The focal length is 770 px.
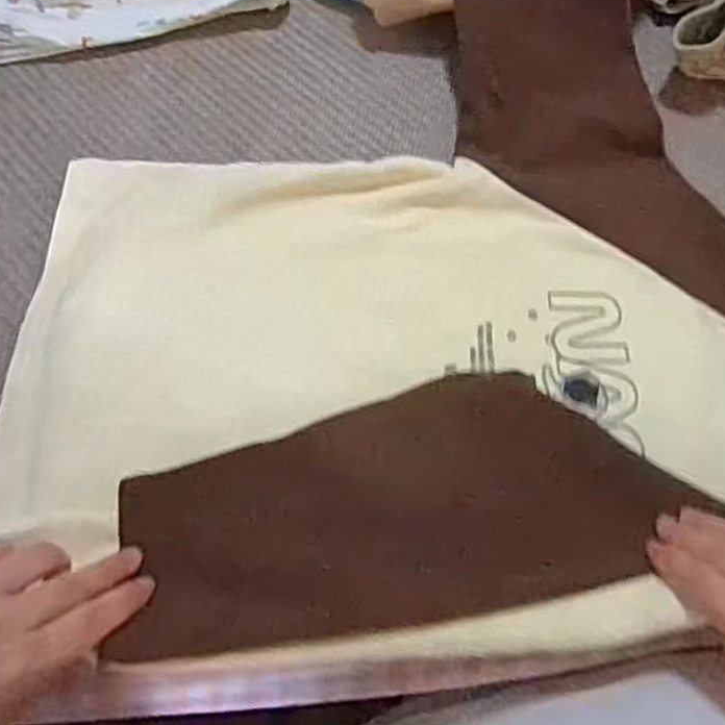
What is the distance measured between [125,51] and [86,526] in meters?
0.364

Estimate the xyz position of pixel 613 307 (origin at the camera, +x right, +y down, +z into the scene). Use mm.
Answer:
(160, -39, 492)

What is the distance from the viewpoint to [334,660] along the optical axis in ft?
1.489

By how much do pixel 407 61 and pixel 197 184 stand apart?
19.3cm

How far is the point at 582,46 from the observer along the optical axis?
489 millimetres

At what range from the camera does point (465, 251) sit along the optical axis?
0.502 metres

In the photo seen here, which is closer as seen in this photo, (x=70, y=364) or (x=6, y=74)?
(x=70, y=364)

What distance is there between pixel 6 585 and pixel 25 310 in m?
0.180

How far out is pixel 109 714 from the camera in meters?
0.462

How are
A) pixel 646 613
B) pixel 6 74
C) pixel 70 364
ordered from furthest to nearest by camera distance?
pixel 6 74 → pixel 70 364 → pixel 646 613

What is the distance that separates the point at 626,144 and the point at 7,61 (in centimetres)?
47.5

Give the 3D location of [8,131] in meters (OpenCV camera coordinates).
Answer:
(-0.268, -0.176, 0.556)

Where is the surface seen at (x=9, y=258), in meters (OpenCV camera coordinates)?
(-0.240, -0.074, 0.519)

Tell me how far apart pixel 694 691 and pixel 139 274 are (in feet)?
1.260

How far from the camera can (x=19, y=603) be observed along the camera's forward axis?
0.396 metres

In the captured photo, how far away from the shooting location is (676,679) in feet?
1.407

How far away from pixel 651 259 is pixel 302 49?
1.016 feet

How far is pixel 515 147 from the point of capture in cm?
51.7

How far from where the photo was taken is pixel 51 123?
0.558m

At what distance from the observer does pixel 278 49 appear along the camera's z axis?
1.904ft

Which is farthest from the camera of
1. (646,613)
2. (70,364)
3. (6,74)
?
(6,74)
